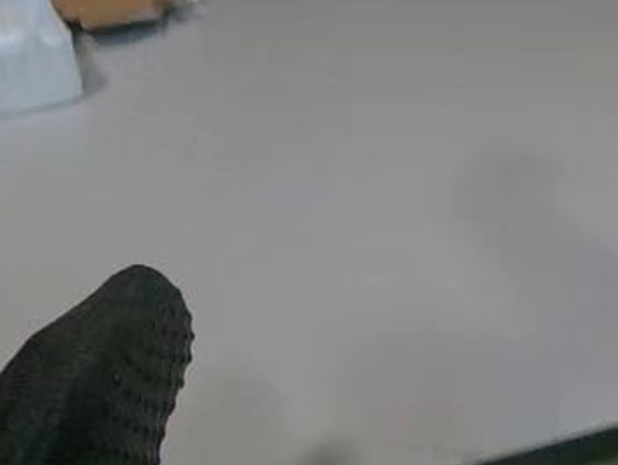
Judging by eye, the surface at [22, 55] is 37.1 cm from the camera.
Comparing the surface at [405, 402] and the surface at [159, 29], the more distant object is the surface at [159, 29].
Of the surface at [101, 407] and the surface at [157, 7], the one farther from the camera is the surface at [157, 7].
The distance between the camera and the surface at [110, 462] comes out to 7.4 cm.
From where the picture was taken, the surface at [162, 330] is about 9.3 cm away.
